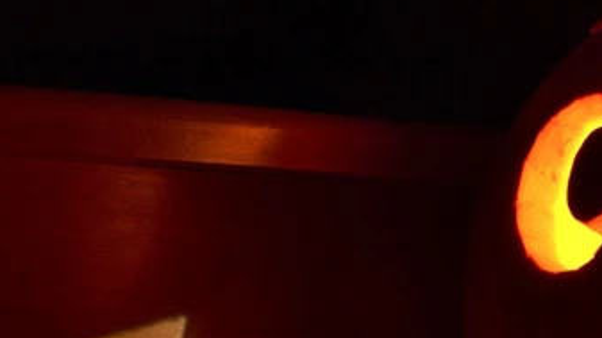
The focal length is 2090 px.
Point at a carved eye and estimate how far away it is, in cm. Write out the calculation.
Pixel: (574, 183)
Opposite edges: (545, 270), (601, 93)
Apparent size = √((601 − 545)² + (270 − 93)²) = 186 px
Physical size ≈ 8.8 cm
Distance from the camera = focal length × physical size ÷ apparent size = 2090 × 8.8 ÷ 186 = 98.9 cm
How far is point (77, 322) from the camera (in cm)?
98.7
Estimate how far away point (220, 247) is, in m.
1.031
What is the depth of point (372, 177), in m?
1.077
